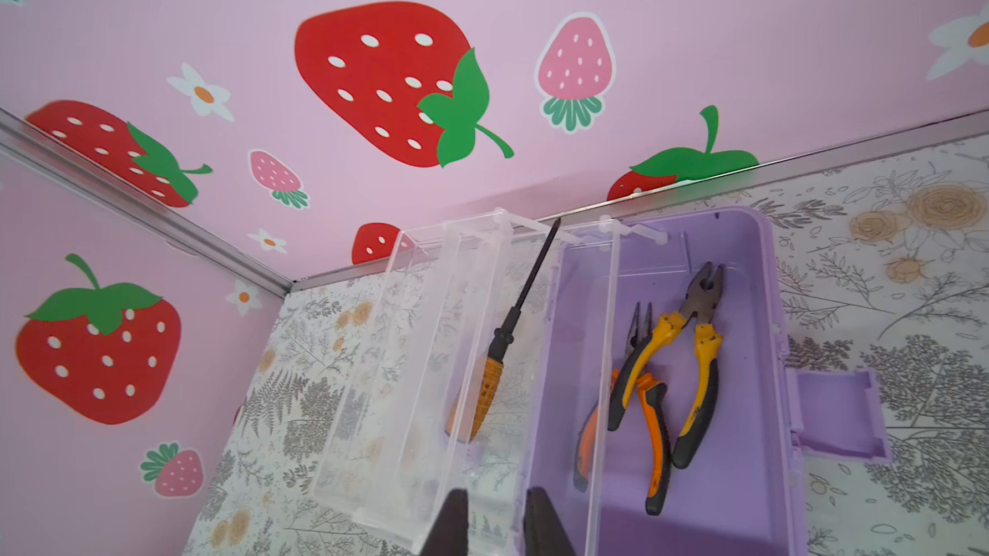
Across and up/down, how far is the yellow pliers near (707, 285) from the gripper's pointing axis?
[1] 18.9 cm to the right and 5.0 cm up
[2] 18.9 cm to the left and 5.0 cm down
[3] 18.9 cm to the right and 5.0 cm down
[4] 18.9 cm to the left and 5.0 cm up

[3]

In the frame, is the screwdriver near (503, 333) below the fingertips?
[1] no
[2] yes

[1]

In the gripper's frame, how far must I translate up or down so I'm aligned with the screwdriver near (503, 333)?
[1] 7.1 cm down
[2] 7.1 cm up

[1]

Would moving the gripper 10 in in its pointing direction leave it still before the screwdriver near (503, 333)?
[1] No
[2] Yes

[1]

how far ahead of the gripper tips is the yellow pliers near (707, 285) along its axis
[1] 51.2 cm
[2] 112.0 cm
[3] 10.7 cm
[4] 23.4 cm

[4]

